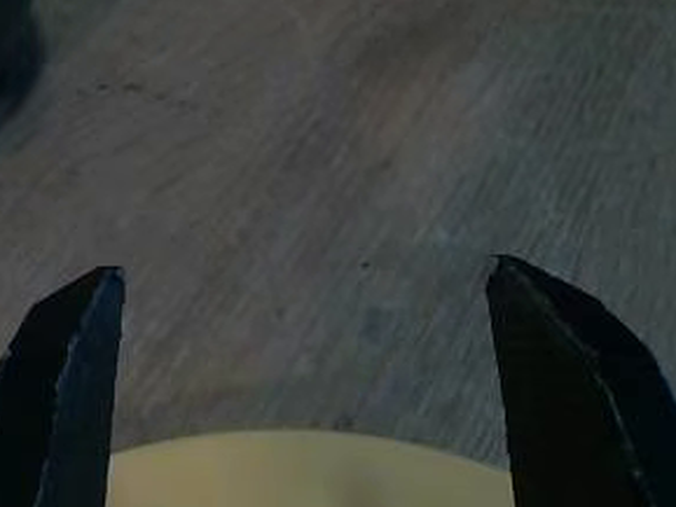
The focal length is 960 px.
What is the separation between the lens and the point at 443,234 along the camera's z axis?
236 mm

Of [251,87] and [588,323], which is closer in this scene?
[588,323]

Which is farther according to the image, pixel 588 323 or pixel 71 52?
pixel 71 52

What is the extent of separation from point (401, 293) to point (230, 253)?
43 mm

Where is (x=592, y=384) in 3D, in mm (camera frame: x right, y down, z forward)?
(22, 11, 86)

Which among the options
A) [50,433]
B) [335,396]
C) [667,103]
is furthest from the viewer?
[667,103]

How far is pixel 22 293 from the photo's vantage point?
0.23 metres

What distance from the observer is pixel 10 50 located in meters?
0.24

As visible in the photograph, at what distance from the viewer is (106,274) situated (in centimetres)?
10.0

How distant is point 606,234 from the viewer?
236 mm

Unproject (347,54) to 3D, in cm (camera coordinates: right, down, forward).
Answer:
(0.2, -5.8, 27.3)

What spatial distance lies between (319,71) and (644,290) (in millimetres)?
106

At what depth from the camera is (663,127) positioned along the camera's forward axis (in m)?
0.26

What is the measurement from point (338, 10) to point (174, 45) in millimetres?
51

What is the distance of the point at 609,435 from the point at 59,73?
22.6 centimetres

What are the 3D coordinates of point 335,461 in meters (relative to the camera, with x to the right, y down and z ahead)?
(-0.001, 0.040, 0.185)

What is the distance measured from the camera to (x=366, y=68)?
270 millimetres

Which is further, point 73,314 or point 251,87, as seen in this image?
point 251,87

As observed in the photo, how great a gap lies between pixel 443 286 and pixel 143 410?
76mm

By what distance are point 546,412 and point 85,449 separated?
4.4cm

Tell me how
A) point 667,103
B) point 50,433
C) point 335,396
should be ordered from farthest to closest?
point 667,103, point 335,396, point 50,433

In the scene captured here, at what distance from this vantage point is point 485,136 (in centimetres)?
25.4

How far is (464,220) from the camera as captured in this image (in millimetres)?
239
